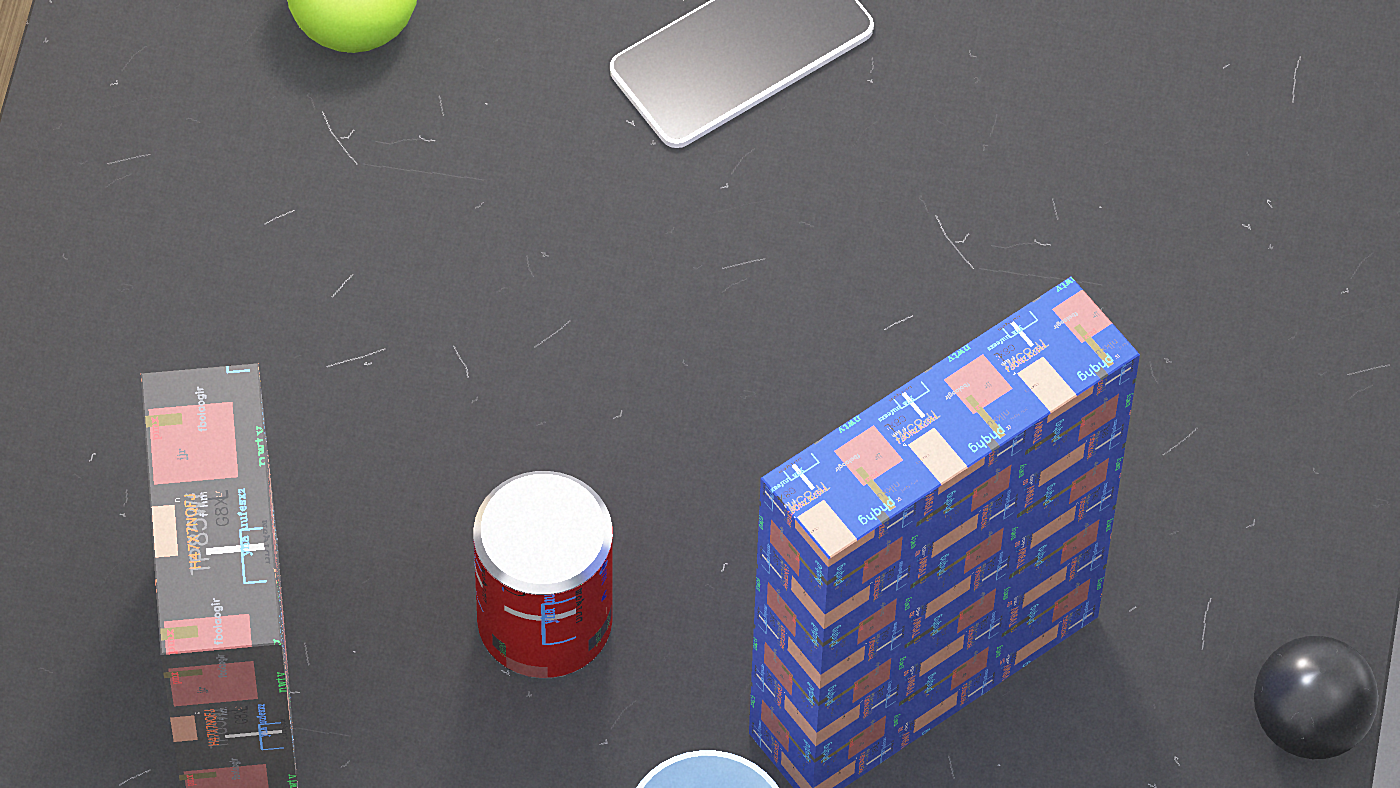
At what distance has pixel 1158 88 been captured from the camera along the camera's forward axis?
3.448 meters

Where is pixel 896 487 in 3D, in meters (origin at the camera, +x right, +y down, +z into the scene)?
(0.098, 0.047, 2.984)

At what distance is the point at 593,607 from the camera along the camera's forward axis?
10.524ft

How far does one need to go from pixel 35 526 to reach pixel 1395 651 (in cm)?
127.4

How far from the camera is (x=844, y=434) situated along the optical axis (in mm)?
2998

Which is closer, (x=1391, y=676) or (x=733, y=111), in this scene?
(x=733, y=111)

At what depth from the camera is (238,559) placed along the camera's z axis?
3069 millimetres

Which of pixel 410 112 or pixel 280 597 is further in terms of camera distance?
pixel 410 112

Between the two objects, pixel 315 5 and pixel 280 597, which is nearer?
pixel 280 597

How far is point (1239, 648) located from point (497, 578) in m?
0.418

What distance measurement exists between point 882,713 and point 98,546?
0.452 meters

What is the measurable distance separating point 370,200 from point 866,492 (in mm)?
527

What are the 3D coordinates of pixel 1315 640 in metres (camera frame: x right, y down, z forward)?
(0.331, 0.132, 3.214)

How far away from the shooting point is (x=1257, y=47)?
346.3 cm

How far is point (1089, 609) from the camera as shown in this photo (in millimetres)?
3265

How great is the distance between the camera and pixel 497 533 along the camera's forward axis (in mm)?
3181

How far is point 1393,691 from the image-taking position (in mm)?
4222
